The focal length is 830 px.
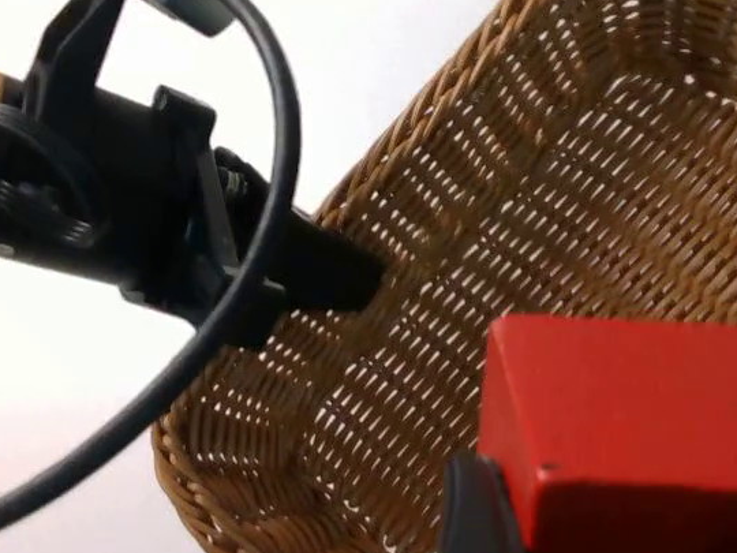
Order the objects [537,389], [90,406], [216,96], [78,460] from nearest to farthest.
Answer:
1. [537,389]
2. [78,460]
3. [90,406]
4. [216,96]

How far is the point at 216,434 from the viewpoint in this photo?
337mm

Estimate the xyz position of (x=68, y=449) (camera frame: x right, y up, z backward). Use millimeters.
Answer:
(-171, -99, -472)

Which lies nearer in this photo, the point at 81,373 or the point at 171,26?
the point at 81,373

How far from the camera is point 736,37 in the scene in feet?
1.149

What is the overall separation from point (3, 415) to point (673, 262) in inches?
14.95

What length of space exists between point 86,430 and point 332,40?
28.8 cm

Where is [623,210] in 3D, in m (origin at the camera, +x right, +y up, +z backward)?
(0.114, 0.029, -0.379)

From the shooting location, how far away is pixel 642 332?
0.360 ft

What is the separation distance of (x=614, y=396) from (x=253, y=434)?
0.274m

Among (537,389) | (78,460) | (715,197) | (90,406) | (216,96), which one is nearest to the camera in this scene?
(537,389)

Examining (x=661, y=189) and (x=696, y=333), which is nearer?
(x=696, y=333)

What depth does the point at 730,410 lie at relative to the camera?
0.097 meters

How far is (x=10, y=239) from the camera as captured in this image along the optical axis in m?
0.260

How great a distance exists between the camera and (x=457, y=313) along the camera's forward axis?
0.382m

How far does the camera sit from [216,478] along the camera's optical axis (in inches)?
12.74

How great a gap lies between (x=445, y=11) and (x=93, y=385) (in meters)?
0.317

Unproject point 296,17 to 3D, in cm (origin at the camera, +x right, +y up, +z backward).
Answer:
(-4.8, 17.3, -56.1)

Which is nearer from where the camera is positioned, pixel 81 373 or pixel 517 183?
pixel 517 183

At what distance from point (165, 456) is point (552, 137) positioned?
22.4cm

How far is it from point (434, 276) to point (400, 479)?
9.3 cm

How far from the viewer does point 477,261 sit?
38.4 cm

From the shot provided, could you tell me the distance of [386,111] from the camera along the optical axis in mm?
515
